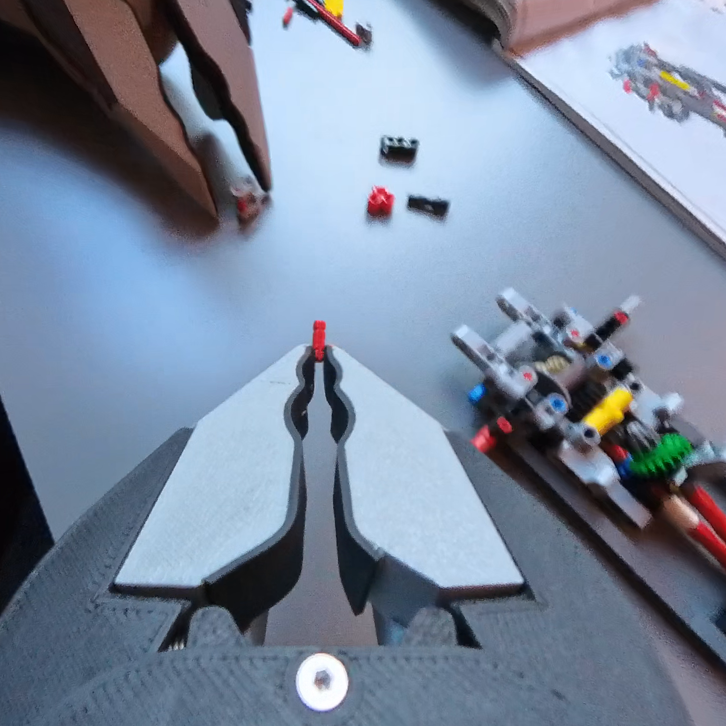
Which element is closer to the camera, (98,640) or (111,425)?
(98,640)

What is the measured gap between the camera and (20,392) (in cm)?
18.0

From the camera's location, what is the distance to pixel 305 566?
166 millimetres

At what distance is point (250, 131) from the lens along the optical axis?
223mm

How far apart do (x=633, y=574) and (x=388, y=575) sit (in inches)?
6.22

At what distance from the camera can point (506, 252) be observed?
249 mm

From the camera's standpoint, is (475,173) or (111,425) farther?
(475,173)

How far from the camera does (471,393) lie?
0.631 feet

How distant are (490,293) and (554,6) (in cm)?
22.2

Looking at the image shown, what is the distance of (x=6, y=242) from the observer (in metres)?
0.21

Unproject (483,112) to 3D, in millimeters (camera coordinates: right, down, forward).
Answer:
(75, -159, 296)

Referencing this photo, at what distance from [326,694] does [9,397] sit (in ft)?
0.68

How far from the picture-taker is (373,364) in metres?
0.21

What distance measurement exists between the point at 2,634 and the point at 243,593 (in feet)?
0.11

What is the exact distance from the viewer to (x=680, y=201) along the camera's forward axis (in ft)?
0.89

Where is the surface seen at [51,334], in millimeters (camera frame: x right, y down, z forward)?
(-154, -13, 195)

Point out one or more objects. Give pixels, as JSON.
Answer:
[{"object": "small red pin", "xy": [318, 335]}]
